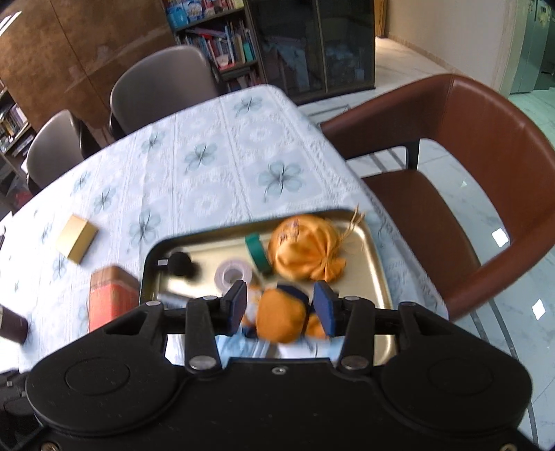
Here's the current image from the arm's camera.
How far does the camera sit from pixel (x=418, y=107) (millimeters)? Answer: approx. 585 millimeters
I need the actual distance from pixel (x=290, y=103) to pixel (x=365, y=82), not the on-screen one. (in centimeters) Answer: approx. 172.5 centimeters
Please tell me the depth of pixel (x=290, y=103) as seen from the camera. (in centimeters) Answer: approx. 54.5 centimeters
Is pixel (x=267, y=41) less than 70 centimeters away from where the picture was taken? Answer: no
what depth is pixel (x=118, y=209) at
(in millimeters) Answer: approx. 462 millimeters
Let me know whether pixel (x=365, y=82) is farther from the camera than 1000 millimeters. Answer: yes
